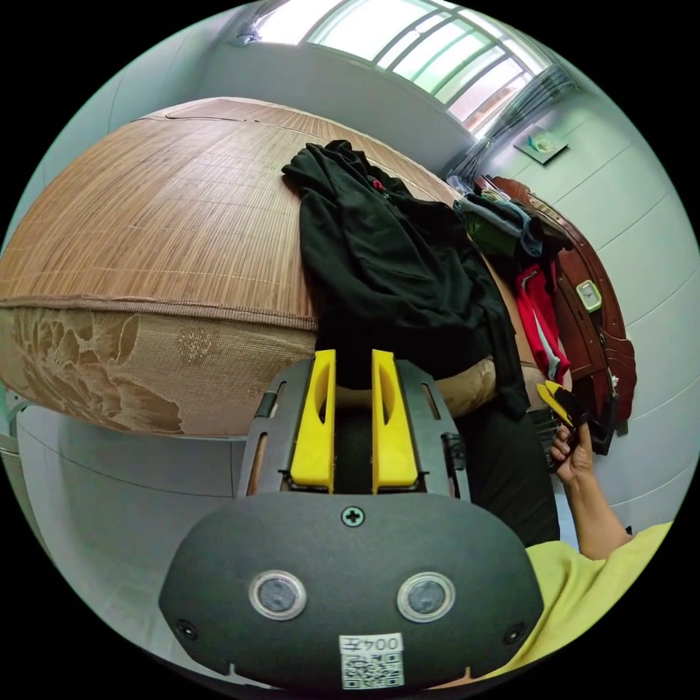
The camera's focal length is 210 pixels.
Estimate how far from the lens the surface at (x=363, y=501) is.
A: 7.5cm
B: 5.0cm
B
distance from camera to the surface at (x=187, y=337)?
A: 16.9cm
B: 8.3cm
A
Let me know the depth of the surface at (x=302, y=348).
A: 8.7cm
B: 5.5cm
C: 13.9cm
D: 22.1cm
D
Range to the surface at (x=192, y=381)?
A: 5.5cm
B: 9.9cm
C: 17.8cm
C
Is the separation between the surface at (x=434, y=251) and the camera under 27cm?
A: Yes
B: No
B
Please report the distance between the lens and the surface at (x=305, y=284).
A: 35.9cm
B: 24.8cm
B
